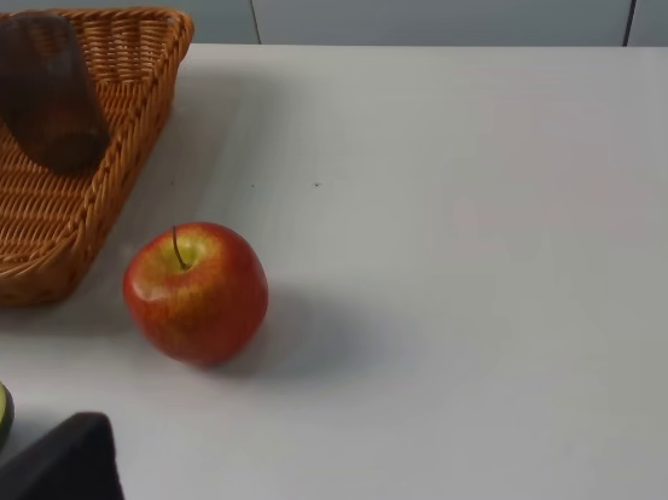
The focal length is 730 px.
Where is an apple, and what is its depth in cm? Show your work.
Position in the image: (195, 284)
Opposite edges: (161, 236), (237, 350)
Apparent size = √((237 - 161)² + (350 - 236)²) = 137 px
Actual size ≈ 8.2 cm
Depth = focal length · actual size / apparent size = 730 · 8.2 / 137 = 43.7 cm
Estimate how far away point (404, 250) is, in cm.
50.6
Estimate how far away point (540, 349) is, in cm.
44.6
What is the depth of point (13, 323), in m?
0.485
